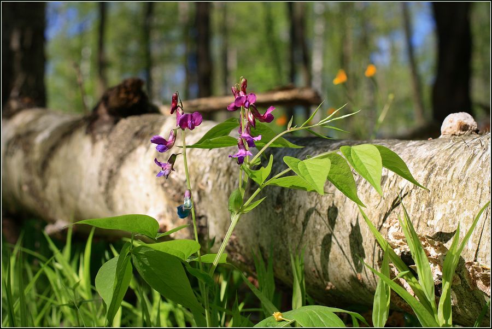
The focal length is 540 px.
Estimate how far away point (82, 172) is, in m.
0.939
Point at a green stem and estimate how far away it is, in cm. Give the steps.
Location: (195, 230)
Opposite edges: (182, 129), (209, 325)
Span in pixels = sqrt((209 - 182)**2 + (325 - 129)**2) = 198 px
Real span ~ 18.6 cm
Depth = focal length * real span / span in pixels = 540 * 18.6 / 198 = 50.7 cm
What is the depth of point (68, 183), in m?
0.990
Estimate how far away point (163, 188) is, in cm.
75.7
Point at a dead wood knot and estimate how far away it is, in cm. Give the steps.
Location: (120, 105)
Opposite edges: (88, 126), (144, 91)
Span in pixels = sqrt((144 - 88)**2 + (126 - 91)**2) = 66 px
Real span ~ 11.3 cm
Depth = focal length * real span / span in pixels = 540 * 11.3 / 66 = 92.5 cm
